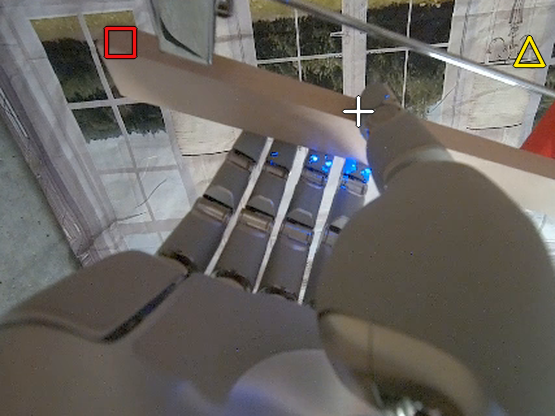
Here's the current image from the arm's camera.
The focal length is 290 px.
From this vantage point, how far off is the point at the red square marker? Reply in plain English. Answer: Looks like 12.7 cm.
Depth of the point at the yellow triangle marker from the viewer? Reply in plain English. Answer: I'd say 49.0 cm.
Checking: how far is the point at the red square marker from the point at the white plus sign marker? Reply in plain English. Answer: roughly 10.0 cm
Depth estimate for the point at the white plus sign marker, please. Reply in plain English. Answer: 12.3 cm from the camera.
